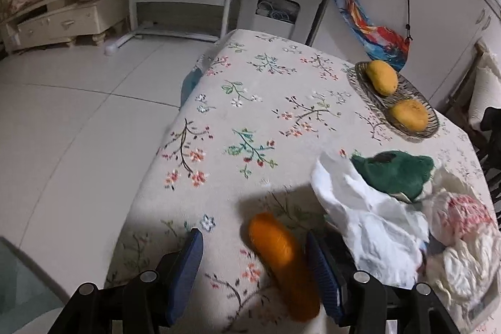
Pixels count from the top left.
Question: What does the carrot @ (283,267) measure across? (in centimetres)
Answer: ~2.0 centimetres

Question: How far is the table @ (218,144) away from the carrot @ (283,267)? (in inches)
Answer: ~3.7 inches

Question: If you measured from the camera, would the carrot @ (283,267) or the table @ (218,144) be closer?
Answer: The carrot

